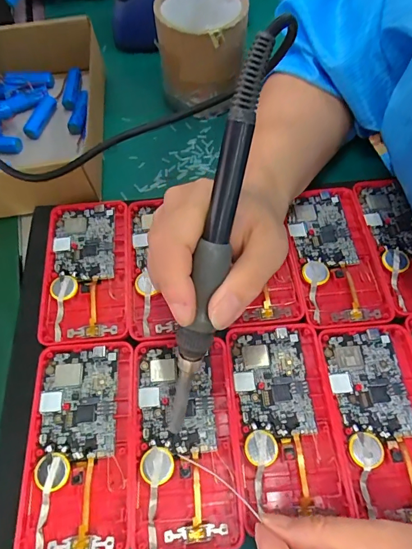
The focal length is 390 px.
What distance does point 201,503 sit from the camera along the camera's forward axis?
8.82 inches

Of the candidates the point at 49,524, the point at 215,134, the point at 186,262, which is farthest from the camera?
the point at 215,134

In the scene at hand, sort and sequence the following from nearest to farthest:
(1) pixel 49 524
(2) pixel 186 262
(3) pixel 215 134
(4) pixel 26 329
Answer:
(2) pixel 186 262, (1) pixel 49 524, (4) pixel 26 329, (3) pixel 215 134

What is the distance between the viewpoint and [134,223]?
1.044 ft

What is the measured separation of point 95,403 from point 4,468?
68 millimetres

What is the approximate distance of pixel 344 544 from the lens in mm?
171

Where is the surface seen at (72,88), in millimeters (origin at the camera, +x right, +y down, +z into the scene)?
(-139, -194, 402)

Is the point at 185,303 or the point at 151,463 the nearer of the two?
the point at 185,303

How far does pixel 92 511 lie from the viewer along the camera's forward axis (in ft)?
0.724

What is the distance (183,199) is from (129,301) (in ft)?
0.372

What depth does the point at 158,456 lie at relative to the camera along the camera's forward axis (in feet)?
0.759

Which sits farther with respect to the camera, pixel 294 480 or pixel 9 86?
pixel 9 86

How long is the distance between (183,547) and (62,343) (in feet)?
0.472

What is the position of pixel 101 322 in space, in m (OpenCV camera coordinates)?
(-0.074, 0.034, 0.276)

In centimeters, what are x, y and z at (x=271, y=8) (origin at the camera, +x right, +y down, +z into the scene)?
(14.3, -57.6, 83.4)

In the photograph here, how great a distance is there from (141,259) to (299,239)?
0.125 m

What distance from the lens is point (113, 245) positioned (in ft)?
1.003

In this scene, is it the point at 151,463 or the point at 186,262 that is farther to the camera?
the point at 151,463

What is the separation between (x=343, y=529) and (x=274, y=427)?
0.069m

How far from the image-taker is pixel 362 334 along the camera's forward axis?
0.879 ft

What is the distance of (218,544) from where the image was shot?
21.1cm

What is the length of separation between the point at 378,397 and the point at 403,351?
0.039 metres

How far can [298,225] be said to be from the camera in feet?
1.021
